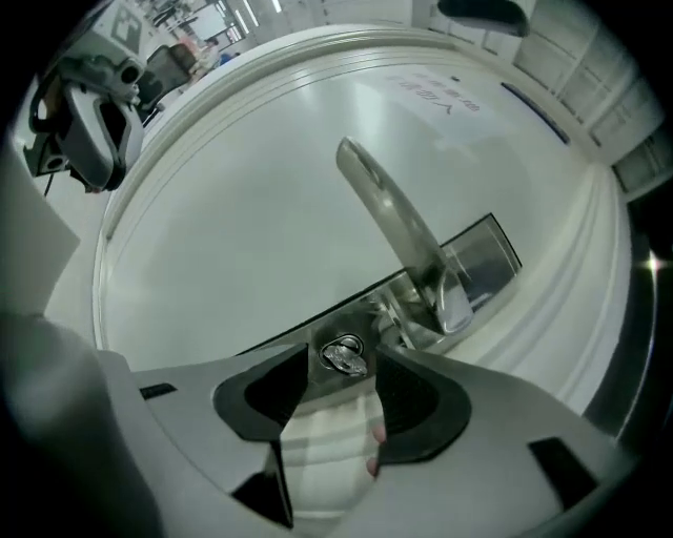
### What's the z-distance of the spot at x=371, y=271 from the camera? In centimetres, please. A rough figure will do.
14 cm

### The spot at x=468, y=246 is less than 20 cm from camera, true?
yes

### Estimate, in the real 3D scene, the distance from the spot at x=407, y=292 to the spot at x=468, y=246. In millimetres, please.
81 mm

